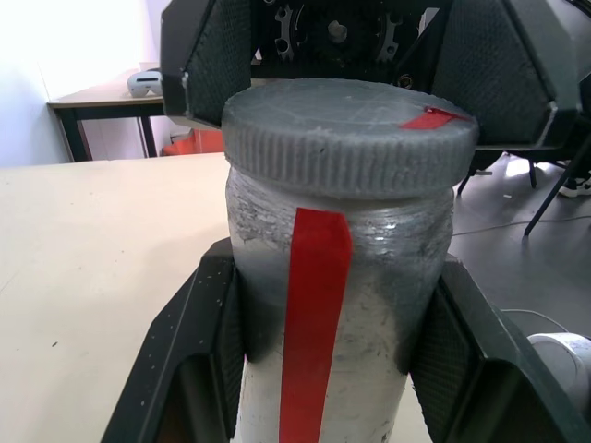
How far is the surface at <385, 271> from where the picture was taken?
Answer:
Maybe 6.1 cm.
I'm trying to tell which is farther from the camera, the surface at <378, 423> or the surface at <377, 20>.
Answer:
I think the surface at <377, 20>.
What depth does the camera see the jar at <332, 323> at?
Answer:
It's about 6.4 cm away.
